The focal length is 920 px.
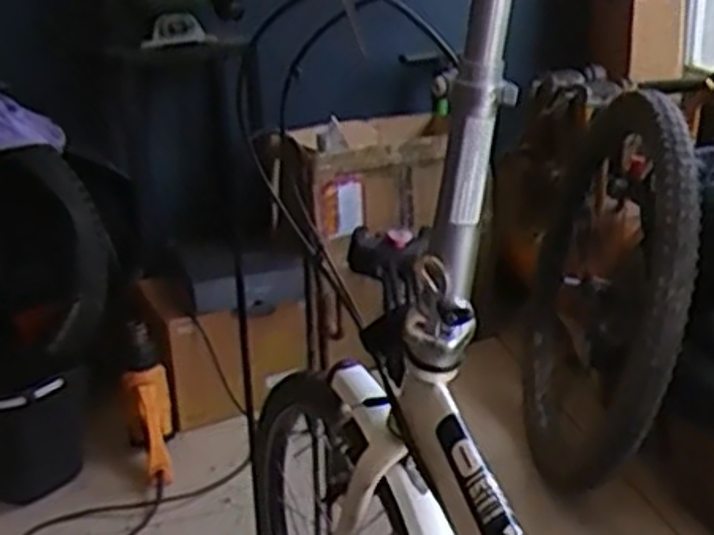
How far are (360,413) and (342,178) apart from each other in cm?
94.5

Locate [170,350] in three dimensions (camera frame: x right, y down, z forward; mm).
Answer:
(-345, 154, 1712)

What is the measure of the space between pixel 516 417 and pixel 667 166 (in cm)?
64.6

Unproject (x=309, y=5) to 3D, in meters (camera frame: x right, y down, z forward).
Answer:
(-0.039, -0.215, 0.758)

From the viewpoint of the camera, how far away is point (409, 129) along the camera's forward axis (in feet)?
6.275

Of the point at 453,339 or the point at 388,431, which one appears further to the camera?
the point at 388,431

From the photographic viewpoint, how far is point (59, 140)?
66.31 inches

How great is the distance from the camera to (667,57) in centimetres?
202.2

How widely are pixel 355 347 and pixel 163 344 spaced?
775 mm

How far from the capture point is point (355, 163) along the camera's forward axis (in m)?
1.778

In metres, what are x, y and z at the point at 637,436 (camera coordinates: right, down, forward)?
(0.397, 0.239, 1.294)

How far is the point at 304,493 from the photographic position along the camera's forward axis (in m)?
1.149

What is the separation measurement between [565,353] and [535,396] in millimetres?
179

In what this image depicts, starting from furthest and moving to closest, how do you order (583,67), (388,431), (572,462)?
1. (583,67)
2. (572,462)
3. (388,431)

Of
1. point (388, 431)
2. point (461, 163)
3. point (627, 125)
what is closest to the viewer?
point (461, 163)

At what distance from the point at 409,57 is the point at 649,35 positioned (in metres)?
0.529

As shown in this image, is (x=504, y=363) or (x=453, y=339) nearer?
(x=453, y=339)

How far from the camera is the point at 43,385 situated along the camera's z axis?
1.478 metres

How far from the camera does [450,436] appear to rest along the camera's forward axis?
0.747m

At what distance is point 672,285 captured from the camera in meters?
1.209

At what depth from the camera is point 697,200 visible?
49.03 inches

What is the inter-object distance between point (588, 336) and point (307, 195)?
59.6cm

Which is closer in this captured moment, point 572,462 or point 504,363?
point 572,462
